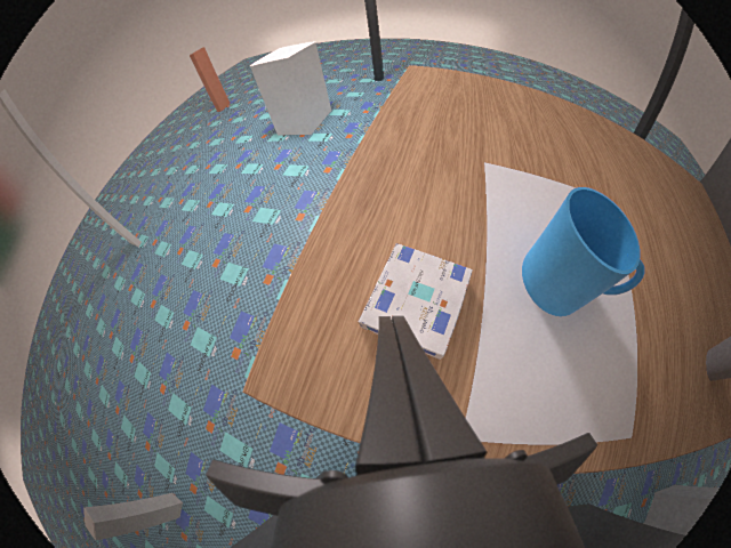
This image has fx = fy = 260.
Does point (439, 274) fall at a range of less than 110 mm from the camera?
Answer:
Nope.
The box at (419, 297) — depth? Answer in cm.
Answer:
Approx. 22 cm.
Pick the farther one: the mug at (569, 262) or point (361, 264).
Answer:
Point (361, 264).
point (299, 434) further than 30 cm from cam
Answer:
Yep.
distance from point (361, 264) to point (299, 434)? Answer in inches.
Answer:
Approx. 32 in.
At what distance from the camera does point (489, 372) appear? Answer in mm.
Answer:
Approx. 201 mm.
